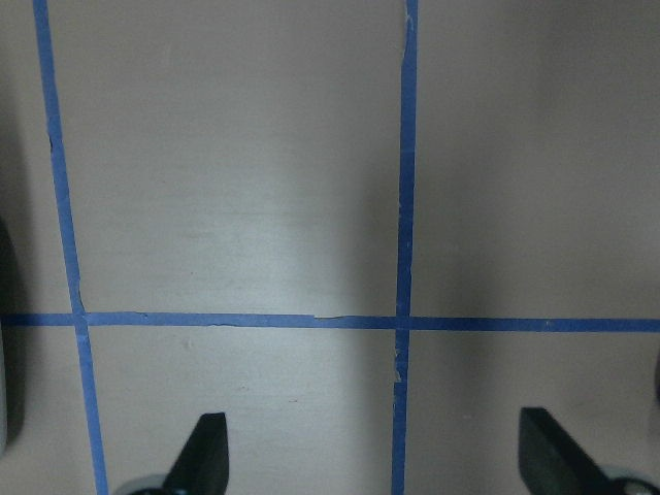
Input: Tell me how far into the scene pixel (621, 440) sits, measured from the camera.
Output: About 35.4 cm from the camera.
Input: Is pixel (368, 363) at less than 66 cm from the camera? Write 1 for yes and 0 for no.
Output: 1
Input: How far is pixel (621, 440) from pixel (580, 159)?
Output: roughly 21.2 cm
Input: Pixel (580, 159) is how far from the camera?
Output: 31.3 cm or so.
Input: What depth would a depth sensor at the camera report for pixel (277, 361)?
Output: It's roughly 35.7 cm from the lens.
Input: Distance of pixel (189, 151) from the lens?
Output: It's 32.7 cm away.
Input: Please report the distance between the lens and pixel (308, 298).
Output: It's about 34.5 cm away.
